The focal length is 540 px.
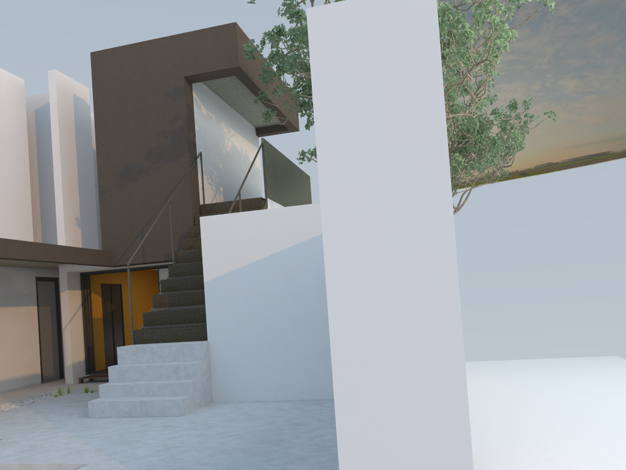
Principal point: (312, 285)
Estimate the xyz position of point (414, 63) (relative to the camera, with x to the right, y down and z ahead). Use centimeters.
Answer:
(37, -81, 197)

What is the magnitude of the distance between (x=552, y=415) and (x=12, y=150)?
10204 millimetres

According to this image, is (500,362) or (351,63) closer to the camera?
(351,63)

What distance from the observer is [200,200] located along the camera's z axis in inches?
365

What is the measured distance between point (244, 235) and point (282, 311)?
1008 millimetres

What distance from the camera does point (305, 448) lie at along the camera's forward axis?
4.14 metres

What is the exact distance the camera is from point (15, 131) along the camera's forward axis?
10021 millimetres

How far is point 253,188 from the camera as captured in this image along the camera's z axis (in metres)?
11.9

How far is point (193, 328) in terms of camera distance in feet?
22.2

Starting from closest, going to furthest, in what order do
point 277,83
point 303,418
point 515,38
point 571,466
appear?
point 303,418 → point 571,466 → point 515,38 → point 277,83

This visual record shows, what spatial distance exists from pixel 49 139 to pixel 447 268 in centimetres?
1114

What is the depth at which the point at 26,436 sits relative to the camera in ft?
17.4

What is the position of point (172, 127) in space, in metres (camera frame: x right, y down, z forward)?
(-2.35, -2.65, 9.03)

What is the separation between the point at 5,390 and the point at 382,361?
9.37m

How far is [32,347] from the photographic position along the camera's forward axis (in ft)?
32.9

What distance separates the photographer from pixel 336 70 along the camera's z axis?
2044 mm

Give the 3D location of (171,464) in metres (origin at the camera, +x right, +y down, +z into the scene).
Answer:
(-1.04, 1.31, 3.96)

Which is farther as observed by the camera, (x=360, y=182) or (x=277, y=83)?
(x=277, y=83)

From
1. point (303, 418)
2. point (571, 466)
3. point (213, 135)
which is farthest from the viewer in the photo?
point (213, 135)

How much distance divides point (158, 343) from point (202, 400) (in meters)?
1.05

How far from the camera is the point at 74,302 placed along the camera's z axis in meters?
10.0

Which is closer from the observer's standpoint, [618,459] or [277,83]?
[618,459]

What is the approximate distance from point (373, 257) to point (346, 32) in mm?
860
